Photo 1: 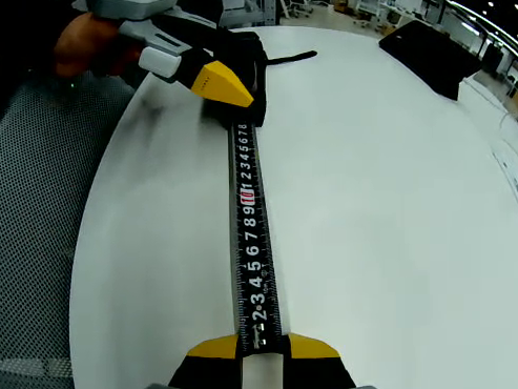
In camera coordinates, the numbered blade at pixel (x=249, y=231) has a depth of 13.2 cm.
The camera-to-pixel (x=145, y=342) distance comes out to 11.2 cm.
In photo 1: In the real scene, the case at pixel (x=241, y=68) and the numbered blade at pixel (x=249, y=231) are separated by 14.1 cm, point to point.
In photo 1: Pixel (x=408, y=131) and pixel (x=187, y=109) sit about 25.7 cm from each other.
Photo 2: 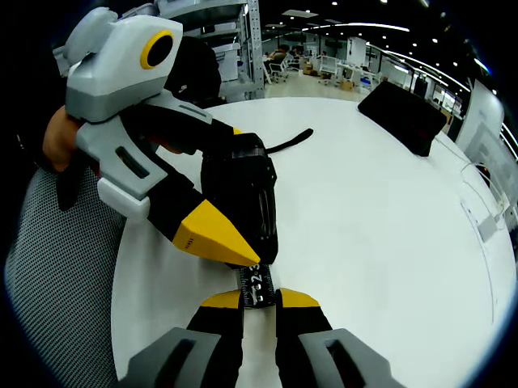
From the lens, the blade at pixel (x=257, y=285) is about 10.9 cm away.
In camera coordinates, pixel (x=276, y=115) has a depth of 32.1 cm.
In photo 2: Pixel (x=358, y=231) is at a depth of 15.3 cm.
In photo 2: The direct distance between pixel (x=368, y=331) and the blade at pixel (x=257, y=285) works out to 10.8 cm.
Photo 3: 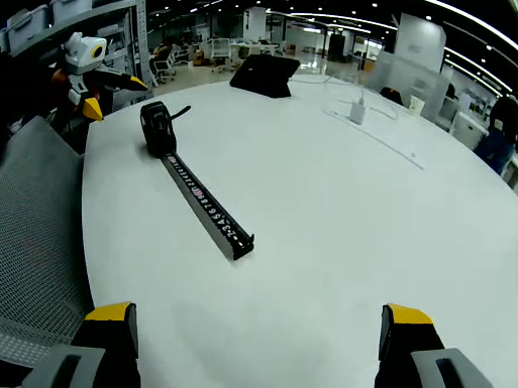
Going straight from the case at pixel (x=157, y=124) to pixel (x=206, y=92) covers 36.0 cm.
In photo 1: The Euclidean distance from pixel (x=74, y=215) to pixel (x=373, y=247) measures 28.9 cm.
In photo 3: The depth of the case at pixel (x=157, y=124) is 31.2 cm.
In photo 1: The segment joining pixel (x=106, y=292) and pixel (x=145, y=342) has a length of 5.2 cm.
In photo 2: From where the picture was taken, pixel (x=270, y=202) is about 11.3 cm away.
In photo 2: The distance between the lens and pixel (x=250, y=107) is 37.0 cm.
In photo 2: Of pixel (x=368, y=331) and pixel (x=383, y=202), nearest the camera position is pixel (x=368, y=331).
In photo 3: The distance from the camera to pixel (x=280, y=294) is 18.0 cm.
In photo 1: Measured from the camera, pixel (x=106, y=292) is 13.0 cm away.
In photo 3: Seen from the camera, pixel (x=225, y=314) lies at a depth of 16.4 cm.
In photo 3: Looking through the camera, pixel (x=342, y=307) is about 17.0 cm away.
